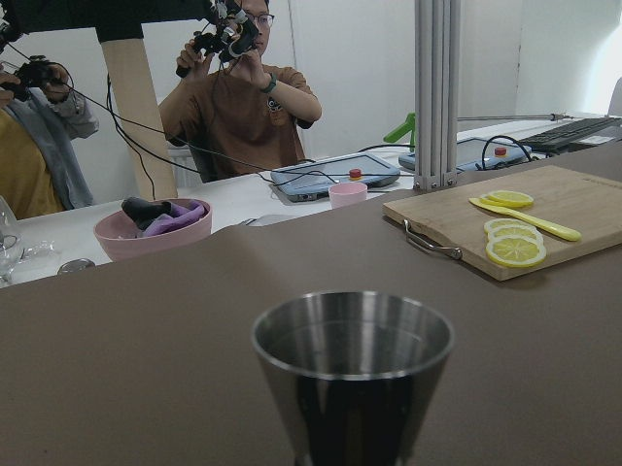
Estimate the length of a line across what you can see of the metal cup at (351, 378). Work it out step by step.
True size ≈ 4.3 cm
Opposite edges: (266, 378), (437, 378)
Size in the image = 437 - 266 = 171 px
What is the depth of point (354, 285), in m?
0.48
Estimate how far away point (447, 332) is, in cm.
11.1
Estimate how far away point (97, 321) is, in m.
0.47
